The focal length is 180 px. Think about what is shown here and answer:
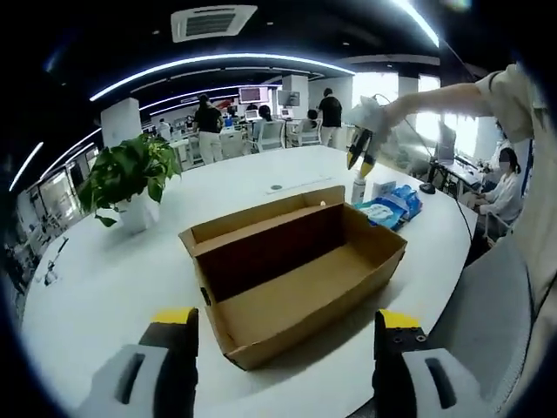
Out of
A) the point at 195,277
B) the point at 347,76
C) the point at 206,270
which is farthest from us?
the point at 347,76

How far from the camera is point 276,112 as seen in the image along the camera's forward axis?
10.580 ft

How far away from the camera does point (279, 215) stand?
46.0cm

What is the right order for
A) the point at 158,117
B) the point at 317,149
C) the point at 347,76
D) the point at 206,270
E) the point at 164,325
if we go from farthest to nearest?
the point at 158,117, the point at 347,76, the point at 317,149, the point at 206,270, the point at 164,325

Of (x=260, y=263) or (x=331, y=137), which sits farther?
(x=331, y=137)

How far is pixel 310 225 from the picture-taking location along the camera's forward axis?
328mm

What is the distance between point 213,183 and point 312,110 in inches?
106.23

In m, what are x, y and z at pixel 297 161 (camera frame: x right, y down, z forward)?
(0.050, -0.332, 0.897)

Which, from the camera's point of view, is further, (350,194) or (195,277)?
(350,194)

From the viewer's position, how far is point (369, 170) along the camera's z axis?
399mm

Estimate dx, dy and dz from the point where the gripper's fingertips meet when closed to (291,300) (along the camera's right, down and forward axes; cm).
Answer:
(1.0, 6.6, 15.1)

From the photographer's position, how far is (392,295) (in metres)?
0.27

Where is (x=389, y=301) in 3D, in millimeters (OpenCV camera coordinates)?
(172, 127, 257)

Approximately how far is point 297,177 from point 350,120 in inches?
15.33

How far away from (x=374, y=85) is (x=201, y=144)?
4.45 meters

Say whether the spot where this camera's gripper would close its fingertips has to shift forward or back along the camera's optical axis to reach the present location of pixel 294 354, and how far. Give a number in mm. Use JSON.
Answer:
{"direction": "forward", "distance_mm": 79}

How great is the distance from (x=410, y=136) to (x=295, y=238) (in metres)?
4.40

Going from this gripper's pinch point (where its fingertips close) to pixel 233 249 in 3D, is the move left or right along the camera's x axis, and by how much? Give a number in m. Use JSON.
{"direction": "left", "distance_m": 0.078}

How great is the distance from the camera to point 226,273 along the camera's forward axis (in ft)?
0.89

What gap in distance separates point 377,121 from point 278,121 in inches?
99.82

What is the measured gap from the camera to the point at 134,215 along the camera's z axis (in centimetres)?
40.7

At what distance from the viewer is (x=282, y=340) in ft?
0.55

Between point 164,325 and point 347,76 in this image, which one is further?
point 347,76

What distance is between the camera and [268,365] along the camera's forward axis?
0.625 ft

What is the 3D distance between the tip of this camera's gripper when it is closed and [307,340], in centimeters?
14.7

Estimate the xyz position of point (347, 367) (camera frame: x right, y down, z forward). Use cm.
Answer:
(7.9, 18.6, 17.9)

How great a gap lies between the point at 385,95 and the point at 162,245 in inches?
205.52
